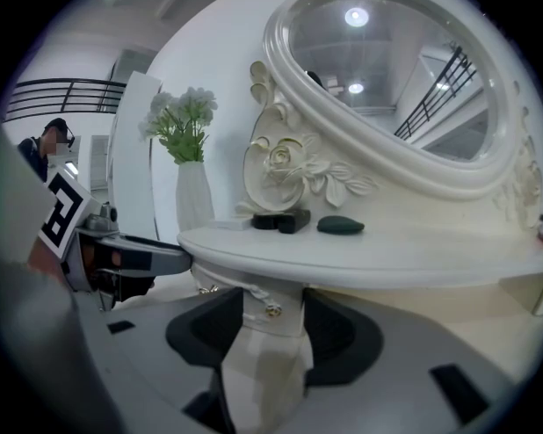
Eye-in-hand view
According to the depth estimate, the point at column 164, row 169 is 54cm from the camera.
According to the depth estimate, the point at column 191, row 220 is 21cm from the camera.
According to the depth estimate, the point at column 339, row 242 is 11cm from the camera.
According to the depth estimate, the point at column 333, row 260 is 8cm from the camera.
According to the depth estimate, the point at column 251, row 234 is 15cm from the camera.
